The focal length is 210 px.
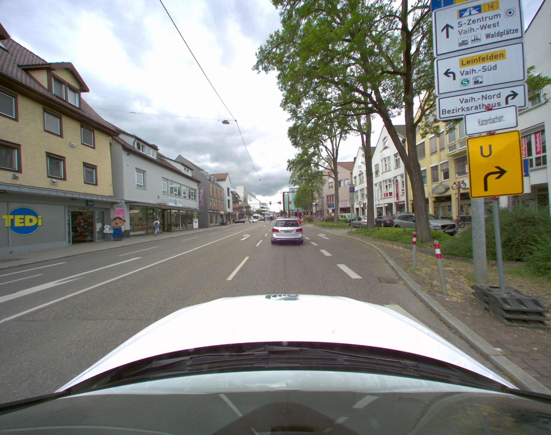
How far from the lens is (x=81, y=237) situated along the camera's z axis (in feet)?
53.4

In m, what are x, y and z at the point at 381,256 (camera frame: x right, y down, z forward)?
(3.82, 1.47, 7.70)

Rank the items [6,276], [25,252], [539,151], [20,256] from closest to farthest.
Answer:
[6,276]
[20,256]
[25,252]
[539,151]

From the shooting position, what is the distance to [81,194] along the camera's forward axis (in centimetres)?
1433

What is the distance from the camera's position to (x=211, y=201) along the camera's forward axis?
4131 centimetres

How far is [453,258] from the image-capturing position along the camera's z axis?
614cm

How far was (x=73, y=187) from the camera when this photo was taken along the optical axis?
45.3 feet

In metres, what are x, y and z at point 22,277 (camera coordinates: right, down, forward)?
(-7.58, 1.78, 6.09)

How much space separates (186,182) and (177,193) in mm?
3145

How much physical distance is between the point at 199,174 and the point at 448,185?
37435 millimetres

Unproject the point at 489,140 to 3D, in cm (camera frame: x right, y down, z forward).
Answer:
(306, -109, 300)

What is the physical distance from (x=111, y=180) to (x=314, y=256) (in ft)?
59.6

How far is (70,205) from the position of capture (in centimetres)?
1342

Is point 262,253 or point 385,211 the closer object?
point 262,253

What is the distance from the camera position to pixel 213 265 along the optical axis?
22.0 ft

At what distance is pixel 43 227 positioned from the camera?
11.9m

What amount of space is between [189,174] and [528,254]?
115ft

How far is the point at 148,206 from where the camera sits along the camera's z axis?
70.0 ft

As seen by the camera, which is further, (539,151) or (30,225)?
(539,151)

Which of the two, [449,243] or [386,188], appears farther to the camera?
[386,188]

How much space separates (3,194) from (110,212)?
6870 millimetres

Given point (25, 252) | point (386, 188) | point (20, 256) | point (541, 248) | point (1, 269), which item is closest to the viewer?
point (541, 248)

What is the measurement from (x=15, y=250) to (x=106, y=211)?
6360 millimetres
